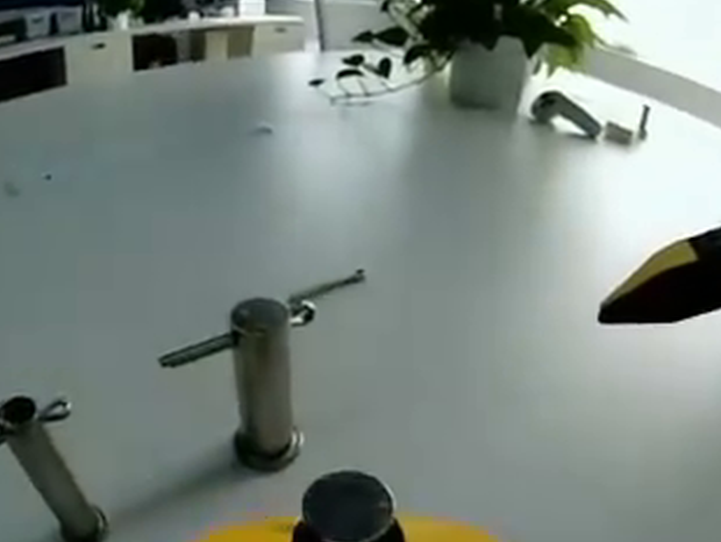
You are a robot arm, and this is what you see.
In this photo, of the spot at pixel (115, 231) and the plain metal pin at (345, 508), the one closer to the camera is the plain metal pin at (345, 508).
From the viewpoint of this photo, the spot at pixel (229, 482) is 166 millimetres away.
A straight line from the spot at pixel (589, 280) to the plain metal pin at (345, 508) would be 280 millimetres long.
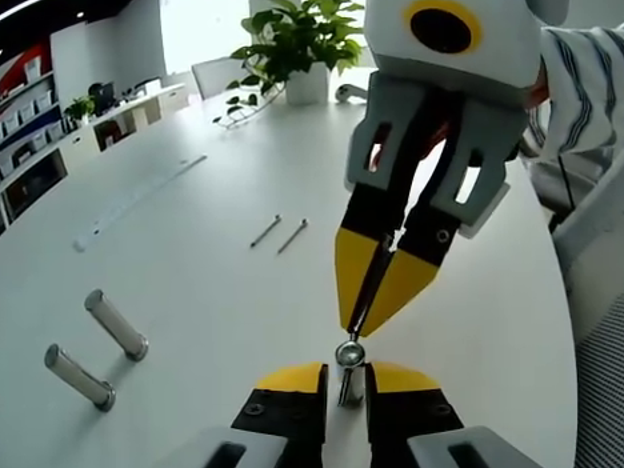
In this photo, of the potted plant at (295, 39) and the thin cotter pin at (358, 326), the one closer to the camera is the thin cotter pin.
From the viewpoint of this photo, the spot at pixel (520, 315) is 180 millimetres away.
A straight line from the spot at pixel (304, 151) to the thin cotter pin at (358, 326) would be 390 millimetres long.
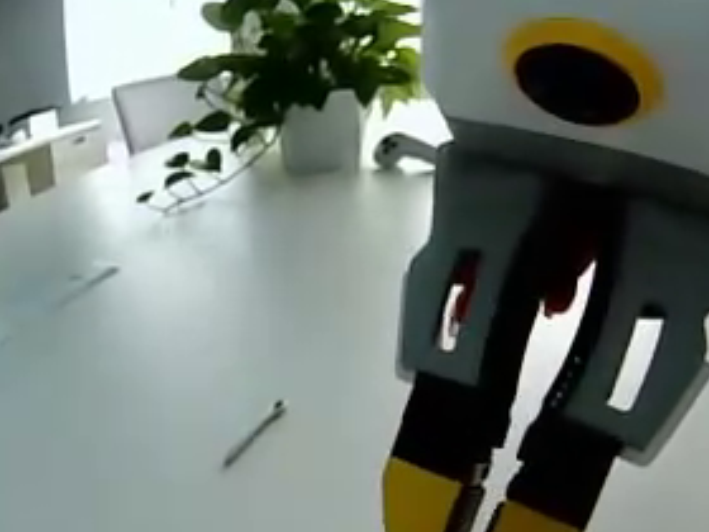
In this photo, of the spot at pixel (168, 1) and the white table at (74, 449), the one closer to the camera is the white table at (74, 449).
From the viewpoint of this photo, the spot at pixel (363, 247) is 517 millimetres away.
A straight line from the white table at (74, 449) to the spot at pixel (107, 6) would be 4039 millimetres long.
